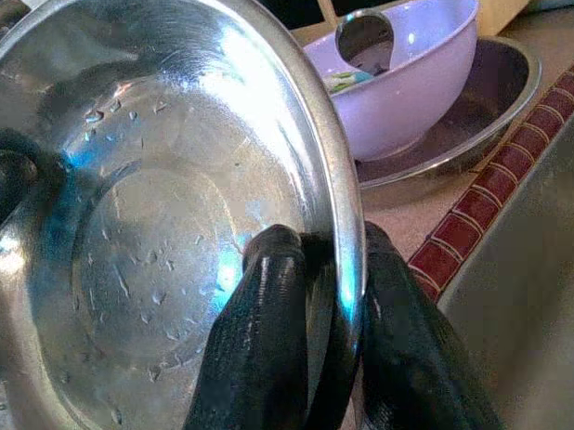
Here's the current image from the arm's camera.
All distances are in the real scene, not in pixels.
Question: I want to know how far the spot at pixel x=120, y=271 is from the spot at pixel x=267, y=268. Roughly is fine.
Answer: About 9 centimeters

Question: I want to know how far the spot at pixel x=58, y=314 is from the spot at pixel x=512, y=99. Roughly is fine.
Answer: About 23 centimeters

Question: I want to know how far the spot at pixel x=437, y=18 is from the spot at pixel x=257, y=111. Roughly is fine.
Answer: About 18 centimeters

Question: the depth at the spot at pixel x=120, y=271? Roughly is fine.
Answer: About 14 centimeters

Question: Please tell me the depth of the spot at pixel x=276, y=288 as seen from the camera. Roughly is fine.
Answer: About 6 centimeters

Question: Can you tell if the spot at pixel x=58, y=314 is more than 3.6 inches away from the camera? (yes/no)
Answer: Yes

